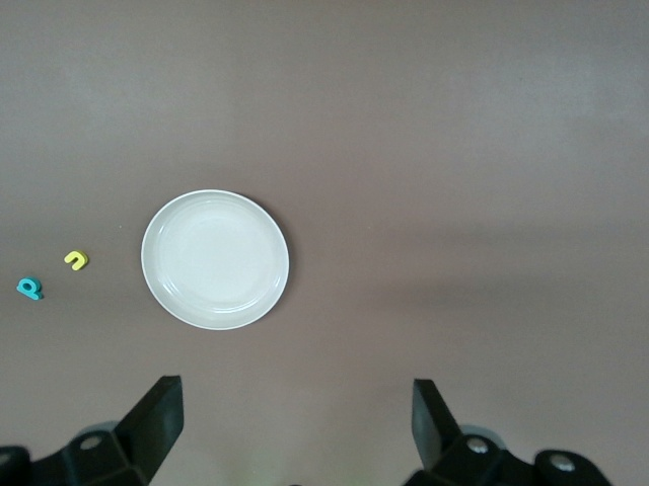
Please find the distance between the beige plate at x=215, y=259 and the gripper's fingertips.
(A) 416 millimeters
(B) 231 millimeters
(C) 747 millimeters
(A) 416 millimeters

